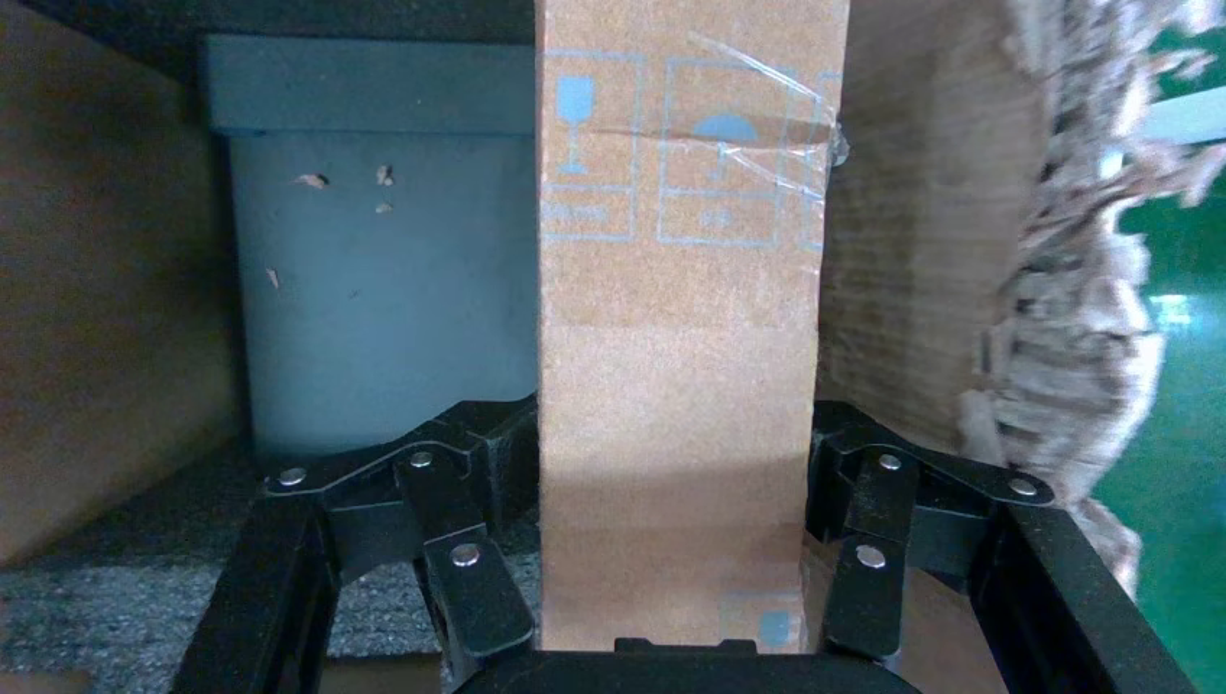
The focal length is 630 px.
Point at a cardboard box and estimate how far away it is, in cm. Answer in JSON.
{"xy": [691, 86], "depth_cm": 11.3}
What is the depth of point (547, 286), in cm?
11.6
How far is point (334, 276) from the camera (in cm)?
31.3
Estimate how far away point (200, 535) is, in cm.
26.1
